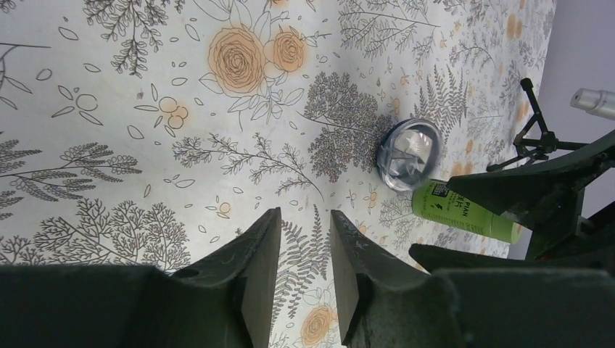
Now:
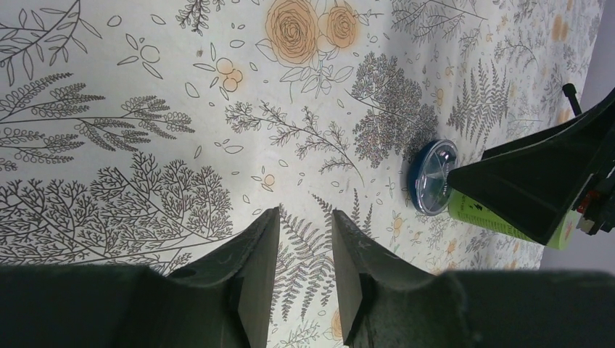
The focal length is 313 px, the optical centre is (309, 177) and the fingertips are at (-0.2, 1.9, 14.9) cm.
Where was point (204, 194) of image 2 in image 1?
[158, 230]
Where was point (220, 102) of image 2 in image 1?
[167, 140]
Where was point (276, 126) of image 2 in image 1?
[228, 156]
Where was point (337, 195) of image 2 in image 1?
[297, 213]
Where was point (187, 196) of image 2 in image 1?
[140, 234]
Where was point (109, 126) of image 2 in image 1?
[48, 178]
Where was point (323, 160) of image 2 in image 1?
[279, 182]
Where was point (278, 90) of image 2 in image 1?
[227, 120]
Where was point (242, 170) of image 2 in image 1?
[195, 202]
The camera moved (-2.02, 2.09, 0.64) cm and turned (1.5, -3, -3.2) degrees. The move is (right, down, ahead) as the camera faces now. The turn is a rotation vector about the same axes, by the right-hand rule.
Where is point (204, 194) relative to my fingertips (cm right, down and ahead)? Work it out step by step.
In image 1: (158, 230)
Lens distortion: small
Without the rotation = (158, 230) rotated by (-1.5, 3, 3.2) degrees = (174, 229)
Shift in y = 229 - 194 = 35 px
Pixels from centre = 229 - 177 = 52 px
Depth = (focal length * move down - pixels from centre * move ahead) / shift = (313 * 2.09 - 52 * 0.64) / 35 = (654.17 - 33.28) / 35 = 620.89 / 35 = 17.7 cm
Right of the camera = (x - centre x) * depth / focal length = (204 - 309) * 17.7 / 313 = -5.9 cm
Down from the camera = (y - centre y) * depth / focal length = (194 - 177) * 17.7 / 313 = 1.0 cm
From the fingertips = (right, down, depth) - fingertips = (-5.9, 1.0, 17.7) - (-0.2, 1.9, 14.9) = (-5.7, -0.9, 2.8) cm
Would the fingertips close on that exact spot? no
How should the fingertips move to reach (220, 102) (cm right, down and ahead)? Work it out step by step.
In image 1: (167, 140)
Lens distortion: small
Without the rotation = (167, 140) rotated by (-1.5, 3, 3.2) degrees = (189, 142)
Shift in y = 142 - 102 = 40 px
Pixels from centre = 142 - 177 = -35 px
Depth = (focal length * move down - pixels from centre * move ahead) / shift = (313 * 2.09 - (-35) * 0.64) / 40 = (654.17 - (-22.4)) / 40 = 676.57 / 40 = 16.9 cm
Right of the camera = (x - centre x) * depth / focal length = (220 - 309) * 16.9 / 313 = -4.8 cm
Down from the camera = (y - centre y) * depth / focal length = (102 - 177) * 16.9 / 313 = -4.0 cm
From the fingertips = (right, down, depth) - fingertips = (-4.8, -4.0, 16.9) - (-0.2, 1.9, 14.9) = (-4.6, -5.9, 2.0) cm
Would the fingertips close on that exact spot? no
